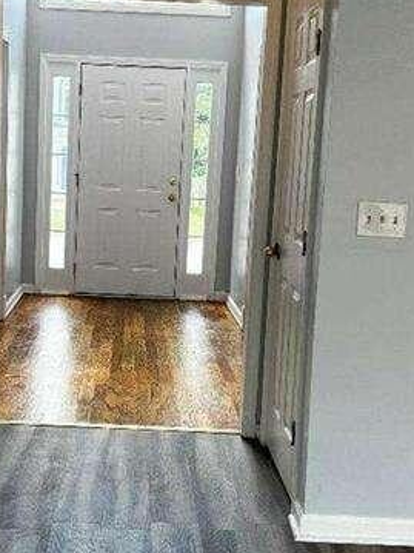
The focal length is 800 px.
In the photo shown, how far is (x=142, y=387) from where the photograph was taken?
4494 mm

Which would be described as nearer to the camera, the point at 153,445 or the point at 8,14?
the point at 153,445

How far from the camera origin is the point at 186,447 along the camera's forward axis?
12.0ft

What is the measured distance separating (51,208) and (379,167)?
4634 mm

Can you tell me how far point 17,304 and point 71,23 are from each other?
239 cm

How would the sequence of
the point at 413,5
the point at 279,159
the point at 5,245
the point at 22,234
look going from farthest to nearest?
the point at 22,234 > the point at 5,245 > the point at 279,159 > the point at 413,5

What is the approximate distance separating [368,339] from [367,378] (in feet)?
0.44

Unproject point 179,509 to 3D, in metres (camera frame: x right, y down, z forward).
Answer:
(-0.11, 0.87, 3.04)

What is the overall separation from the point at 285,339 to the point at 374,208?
0.86 m

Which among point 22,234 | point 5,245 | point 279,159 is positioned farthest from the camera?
point 22,234

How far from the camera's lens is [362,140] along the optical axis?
269 centimetres

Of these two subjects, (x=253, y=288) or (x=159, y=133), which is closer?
(x=253, y=288)

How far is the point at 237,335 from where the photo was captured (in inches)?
235

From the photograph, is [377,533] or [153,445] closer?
[377,533]

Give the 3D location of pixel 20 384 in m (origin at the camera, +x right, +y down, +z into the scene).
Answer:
(-1.03, 0.59, 4.37)

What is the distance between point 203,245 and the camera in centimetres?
710

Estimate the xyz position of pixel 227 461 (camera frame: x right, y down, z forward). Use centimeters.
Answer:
(8, 80, 355)

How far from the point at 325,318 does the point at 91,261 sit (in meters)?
4.46

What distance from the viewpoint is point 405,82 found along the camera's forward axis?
2.68 meters

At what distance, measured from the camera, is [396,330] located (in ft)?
9.17

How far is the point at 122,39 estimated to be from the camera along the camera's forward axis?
674 centimetres

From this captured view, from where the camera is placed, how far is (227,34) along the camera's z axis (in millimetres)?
6795

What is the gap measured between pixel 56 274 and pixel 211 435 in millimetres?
3508
